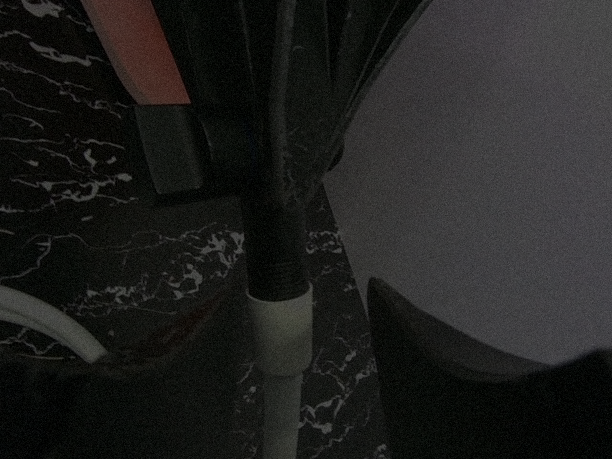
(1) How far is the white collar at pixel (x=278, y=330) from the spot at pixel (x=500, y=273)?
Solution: Estimated: 47.9 cm.
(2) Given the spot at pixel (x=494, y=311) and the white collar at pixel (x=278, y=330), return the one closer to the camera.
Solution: The white collar at pixel (x=278, y=330) is in front.
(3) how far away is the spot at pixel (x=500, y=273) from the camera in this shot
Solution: Maybe 51.5 cm.
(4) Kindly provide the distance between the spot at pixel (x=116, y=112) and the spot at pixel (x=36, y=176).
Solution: The distance is about 11.5 cm.
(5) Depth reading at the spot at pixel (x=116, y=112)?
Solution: About 38.7 cm from the camera.
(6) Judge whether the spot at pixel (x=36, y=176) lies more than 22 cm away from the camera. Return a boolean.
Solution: True
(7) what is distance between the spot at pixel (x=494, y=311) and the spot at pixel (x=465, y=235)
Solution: Around 11.3 cm, point to point.
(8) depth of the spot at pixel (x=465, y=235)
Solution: Approximately 53.8 cm.
